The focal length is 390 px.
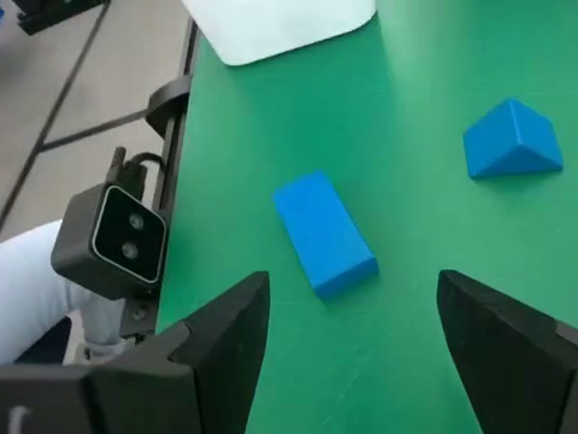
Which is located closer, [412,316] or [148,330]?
[412,316]

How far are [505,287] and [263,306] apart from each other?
0.101 meters

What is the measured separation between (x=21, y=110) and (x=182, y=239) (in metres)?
2.796

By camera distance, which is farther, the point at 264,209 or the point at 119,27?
the point at 119,27

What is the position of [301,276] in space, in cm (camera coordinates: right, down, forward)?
(0.6, 2.7, 17.9)

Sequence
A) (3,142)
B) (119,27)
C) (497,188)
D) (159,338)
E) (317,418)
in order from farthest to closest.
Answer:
(119,27) → (3,142) → (497,188) → (317,418) → (159,338)

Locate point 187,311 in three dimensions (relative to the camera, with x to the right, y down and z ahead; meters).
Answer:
(-0.048, 0.045, 0.188)

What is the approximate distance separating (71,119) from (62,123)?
0.061 meters

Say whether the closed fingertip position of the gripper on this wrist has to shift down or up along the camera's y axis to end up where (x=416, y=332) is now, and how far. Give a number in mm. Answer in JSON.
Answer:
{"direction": "down", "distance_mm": 26}

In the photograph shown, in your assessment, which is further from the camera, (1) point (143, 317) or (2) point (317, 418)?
(1) point (143, 317)

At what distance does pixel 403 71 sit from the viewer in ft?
0.748

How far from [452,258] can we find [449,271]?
6.3 centimetres

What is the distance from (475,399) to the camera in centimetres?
8.3

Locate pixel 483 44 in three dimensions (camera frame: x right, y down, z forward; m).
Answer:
(0.113, -0.100, 0.218)

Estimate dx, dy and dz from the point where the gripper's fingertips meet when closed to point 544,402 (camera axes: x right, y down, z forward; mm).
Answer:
(24, 11, -48)

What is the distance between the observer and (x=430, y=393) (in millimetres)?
135

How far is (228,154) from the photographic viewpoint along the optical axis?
9.51 inches

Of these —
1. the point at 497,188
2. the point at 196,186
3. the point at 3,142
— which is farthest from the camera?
the point at 3,142

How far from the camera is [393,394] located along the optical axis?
0.139 metres

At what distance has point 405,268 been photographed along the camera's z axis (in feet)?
0.535

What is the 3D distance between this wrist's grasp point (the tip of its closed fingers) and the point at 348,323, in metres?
0.058

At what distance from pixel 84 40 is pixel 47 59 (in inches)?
11.56

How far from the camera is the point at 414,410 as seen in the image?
5.28 inches

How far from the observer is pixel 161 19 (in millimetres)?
2448

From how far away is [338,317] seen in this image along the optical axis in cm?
16.2

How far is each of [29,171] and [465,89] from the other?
2.296 m

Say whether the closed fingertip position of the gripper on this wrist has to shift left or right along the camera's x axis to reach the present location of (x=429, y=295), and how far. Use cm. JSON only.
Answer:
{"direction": "right", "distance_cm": 3.9}
